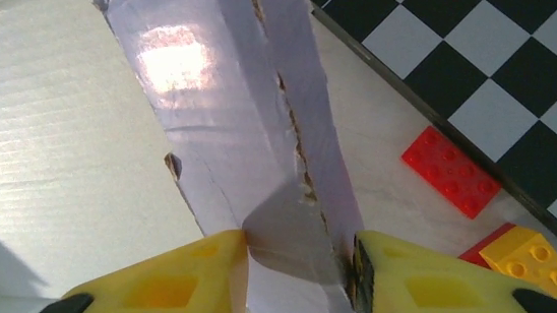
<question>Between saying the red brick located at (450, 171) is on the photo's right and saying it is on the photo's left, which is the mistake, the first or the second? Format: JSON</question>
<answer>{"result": "the second"}</answer>
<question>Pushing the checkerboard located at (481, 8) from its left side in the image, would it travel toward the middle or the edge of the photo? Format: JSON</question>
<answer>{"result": "the edge"}</answer>
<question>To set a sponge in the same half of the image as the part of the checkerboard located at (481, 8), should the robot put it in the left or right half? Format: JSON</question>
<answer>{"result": "right"}</answer>
